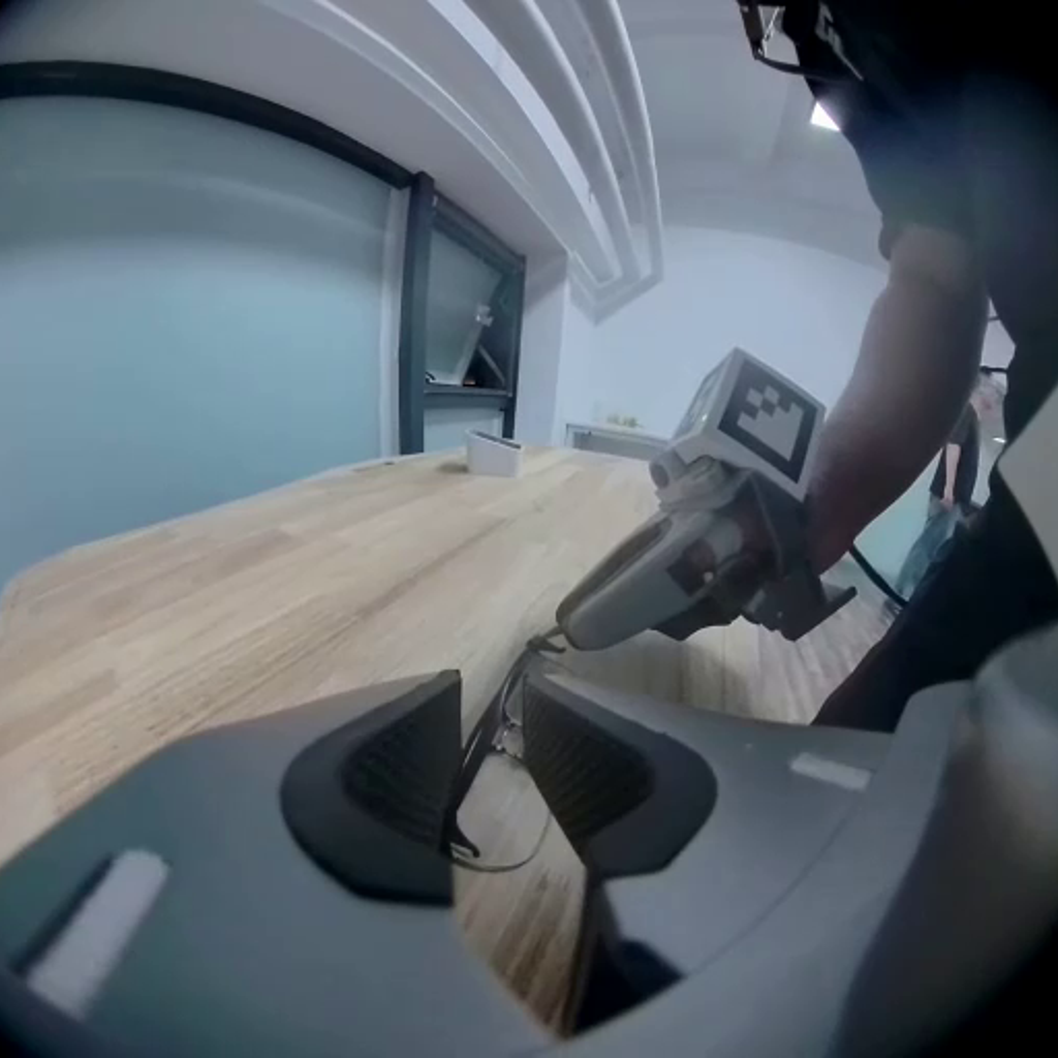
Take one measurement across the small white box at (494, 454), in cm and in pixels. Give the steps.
True size ≈ 12.4 cm
Edges: (465, 454), (521, 454)
Size in pixels = 521 - 465 = 56 px
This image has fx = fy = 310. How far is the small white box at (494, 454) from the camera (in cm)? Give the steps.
Depth = focal length * true size / size in pixels = 310 * 12.4 / 56 = 68.6 cm
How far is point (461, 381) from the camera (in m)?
2.060
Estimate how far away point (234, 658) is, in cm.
17.1
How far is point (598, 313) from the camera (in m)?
2.353
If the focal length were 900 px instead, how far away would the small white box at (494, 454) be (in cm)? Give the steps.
Depth = focal length * true size / size in pixels = 900 * 12.4 / 56 = 199.3 cm
